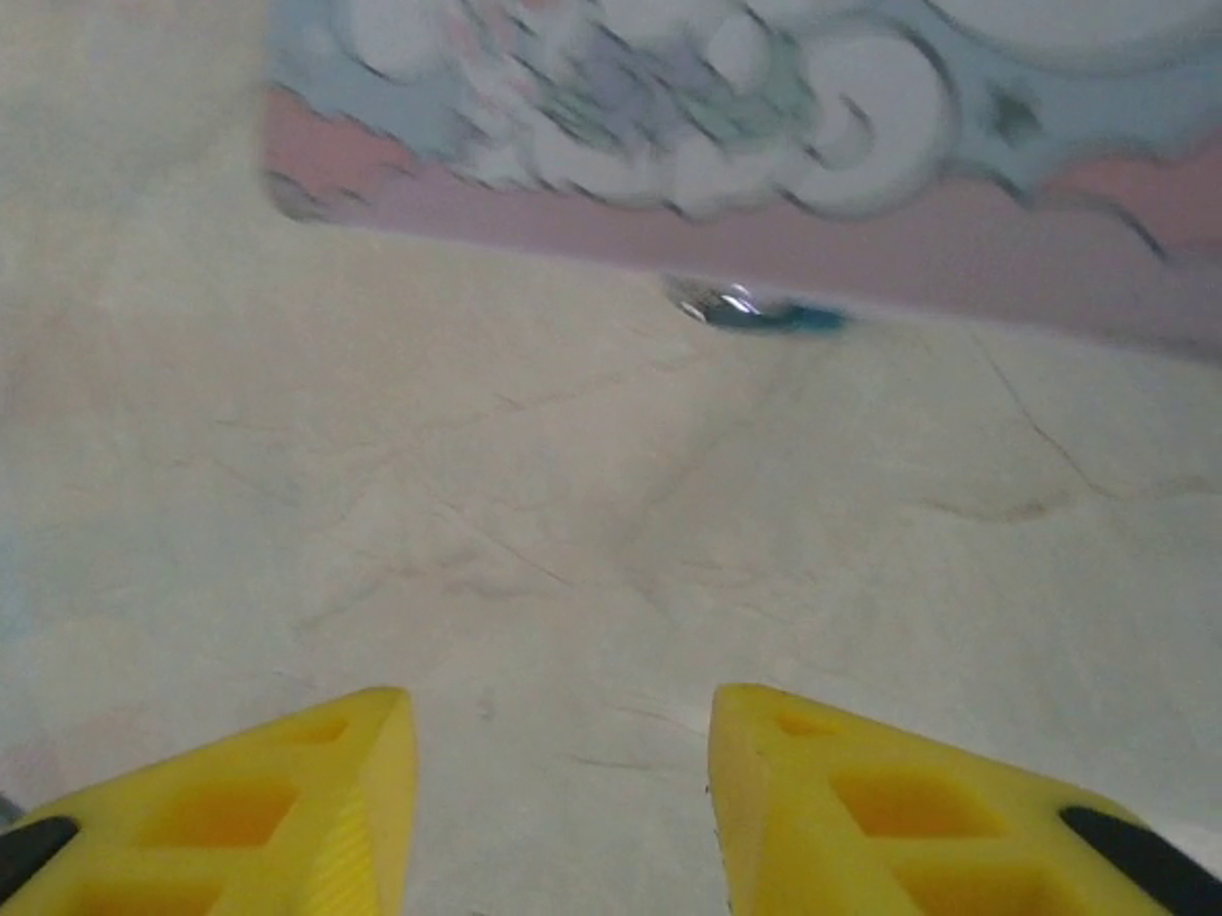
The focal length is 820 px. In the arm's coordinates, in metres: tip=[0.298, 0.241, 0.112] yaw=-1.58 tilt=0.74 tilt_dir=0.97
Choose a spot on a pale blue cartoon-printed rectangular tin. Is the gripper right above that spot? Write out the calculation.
Pale blue cartoon-printed rectangular tin: at (900, 113)
Going straight down, the gripper lands at: (848, 554)
Offset right in the image ≈ 0.029 m
Offset up in the image ≈ 0.069 m
Image right, in the arm's axes = (cos(yaw), sin(yaw)) = (cos(-1.58), sin(-1.58)) = (-0.009, -1.000)
Image up, in the arm's axes = (-sin(yaw), cos(yaw)) = (1.000, -0.009)
Move = offset right × image right + offset up × image up = 0.029 × (-0.009, -1.000) + 0.069 × (1.000, -0.009) = (0.069, -0.030) m
Target = tip + move = (0.298, 0.241) + (0.069, -0.030) = (0.367, 0.211) m
Distance to move = √(0.069² + (-0.030)²) = 0.075 m
Lined up (within 0.02 m)? 0.075 ≥ 0.02, so no
